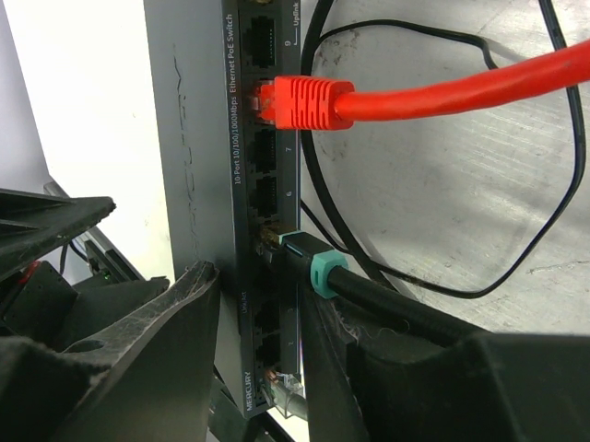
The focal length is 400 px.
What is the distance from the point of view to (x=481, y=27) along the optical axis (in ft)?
0.504

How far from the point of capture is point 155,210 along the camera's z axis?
0.422 meters

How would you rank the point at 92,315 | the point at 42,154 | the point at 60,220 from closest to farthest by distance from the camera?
1. the point at 60,220
2. the point at 92,315
3. the point at 42,154

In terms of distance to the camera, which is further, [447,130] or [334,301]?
[447,130]

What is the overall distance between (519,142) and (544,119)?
12mm

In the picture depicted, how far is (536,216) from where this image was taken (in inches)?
6.51

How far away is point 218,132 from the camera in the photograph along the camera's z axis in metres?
0.114

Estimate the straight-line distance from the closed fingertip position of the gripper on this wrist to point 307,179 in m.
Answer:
0.109

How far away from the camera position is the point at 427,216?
0.200 meters

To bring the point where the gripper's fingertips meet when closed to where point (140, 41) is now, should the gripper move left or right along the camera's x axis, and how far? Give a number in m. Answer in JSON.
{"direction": "left", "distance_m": 0.114}

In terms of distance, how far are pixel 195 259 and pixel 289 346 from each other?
5.0cm

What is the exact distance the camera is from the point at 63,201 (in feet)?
0.726

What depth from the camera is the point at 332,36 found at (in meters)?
0.198

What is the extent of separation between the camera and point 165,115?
15.1 centimetres

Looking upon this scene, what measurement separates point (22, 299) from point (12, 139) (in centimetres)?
56.4

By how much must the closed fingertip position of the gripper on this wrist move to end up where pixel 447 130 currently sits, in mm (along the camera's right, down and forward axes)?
(79, -57, 28)

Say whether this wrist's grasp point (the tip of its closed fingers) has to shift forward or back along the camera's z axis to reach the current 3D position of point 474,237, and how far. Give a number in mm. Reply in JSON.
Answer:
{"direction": "forward", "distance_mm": 38}

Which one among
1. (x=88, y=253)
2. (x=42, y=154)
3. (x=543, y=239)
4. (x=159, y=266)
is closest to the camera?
(x=543, y=239)

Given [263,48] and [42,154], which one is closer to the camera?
[263,48]

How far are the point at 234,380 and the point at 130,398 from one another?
0.318 ft

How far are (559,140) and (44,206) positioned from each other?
252 millimetres

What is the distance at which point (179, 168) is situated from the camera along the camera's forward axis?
0.488 ft

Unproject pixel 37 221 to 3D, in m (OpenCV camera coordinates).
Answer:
(-0.144, 0.000, 0.213)

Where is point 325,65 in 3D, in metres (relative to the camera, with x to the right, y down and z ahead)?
(0.015, -0.080, 0.207)

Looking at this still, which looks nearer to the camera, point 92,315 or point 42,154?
point 92,315

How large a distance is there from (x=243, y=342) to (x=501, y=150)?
0.411 feet

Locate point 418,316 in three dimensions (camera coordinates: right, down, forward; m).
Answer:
(0.025, 0.020, 0.084)
